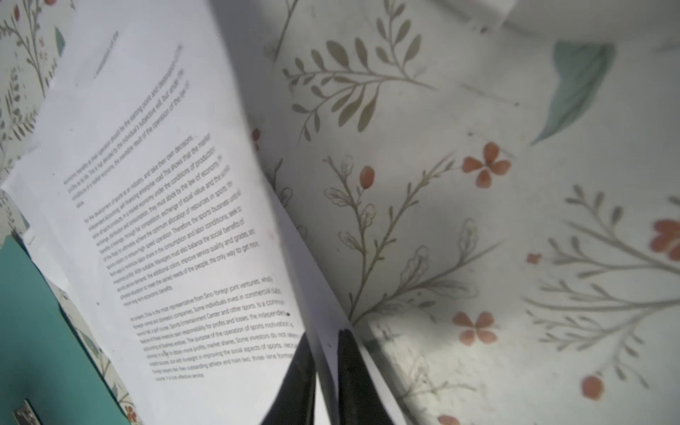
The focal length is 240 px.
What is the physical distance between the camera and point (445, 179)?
0.079 meters

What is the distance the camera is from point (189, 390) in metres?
0.153

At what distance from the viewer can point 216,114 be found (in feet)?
0.347

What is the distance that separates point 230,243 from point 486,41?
121mm

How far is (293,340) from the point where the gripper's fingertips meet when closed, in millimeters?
26

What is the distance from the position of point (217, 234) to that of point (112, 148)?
8.3 cm

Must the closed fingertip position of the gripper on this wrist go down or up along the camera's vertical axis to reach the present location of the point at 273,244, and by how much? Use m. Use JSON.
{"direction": "up", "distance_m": 0.035}

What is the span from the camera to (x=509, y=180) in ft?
0.238

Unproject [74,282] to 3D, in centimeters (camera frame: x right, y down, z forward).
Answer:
(-19.7, 5.5, 18.5)

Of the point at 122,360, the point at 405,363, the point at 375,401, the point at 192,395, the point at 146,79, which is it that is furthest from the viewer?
the point at 122,360

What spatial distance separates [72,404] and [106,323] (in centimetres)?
14.2

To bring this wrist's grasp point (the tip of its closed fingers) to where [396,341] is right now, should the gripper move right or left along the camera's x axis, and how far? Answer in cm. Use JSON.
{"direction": "right", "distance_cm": 2.8}

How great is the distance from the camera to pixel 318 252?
0.101 meters

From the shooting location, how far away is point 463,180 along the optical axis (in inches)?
3.04

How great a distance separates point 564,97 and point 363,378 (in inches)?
3.59

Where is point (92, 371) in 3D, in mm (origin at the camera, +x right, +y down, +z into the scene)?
(-200, 131, 203)

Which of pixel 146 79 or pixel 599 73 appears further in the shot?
pixel 146 79

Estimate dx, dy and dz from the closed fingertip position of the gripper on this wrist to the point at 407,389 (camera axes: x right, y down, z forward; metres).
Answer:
(0.034, 0.019, 0.003)

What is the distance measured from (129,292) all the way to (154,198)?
7.3 centimetres

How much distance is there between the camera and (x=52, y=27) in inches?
5.41

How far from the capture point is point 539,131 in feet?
0.223

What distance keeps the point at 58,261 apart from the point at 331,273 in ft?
0.757

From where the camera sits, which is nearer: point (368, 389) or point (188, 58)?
point (368, 389)

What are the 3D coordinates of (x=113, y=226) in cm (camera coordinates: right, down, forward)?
(-13.4, 1.2, 15.0)

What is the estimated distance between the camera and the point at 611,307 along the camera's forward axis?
7.0 centimetres

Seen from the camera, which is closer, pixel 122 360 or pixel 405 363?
pixel 405 363

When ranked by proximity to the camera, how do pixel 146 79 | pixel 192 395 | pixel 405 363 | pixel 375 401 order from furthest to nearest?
pixel 192 395 → pixel 146 79 → pixel 405 363 → pixel 375 401
